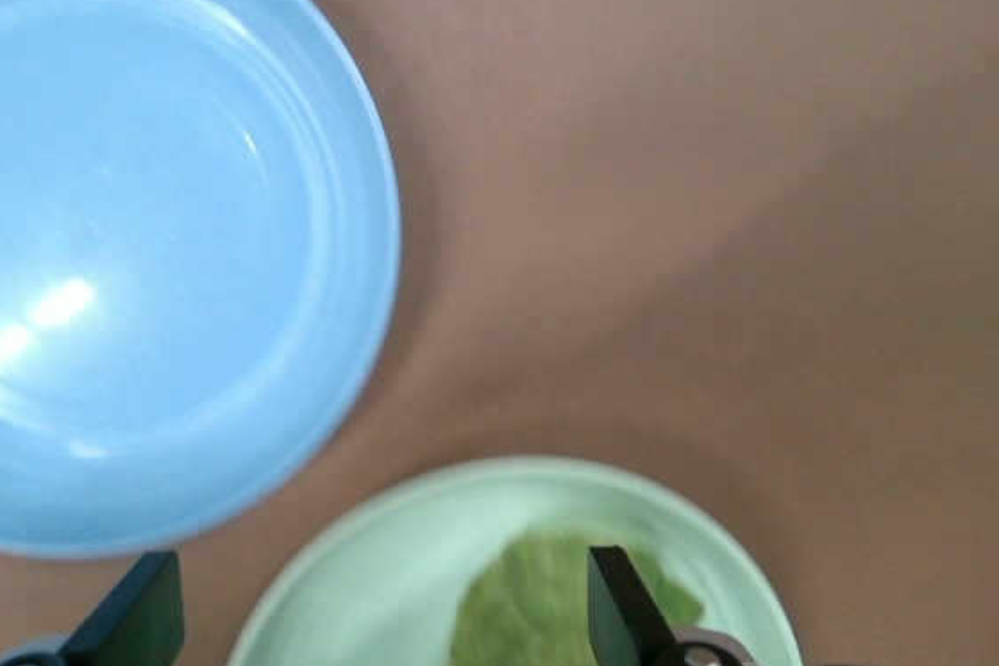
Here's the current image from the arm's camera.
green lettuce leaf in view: true
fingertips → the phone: no phone in this image
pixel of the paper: no paper in this image
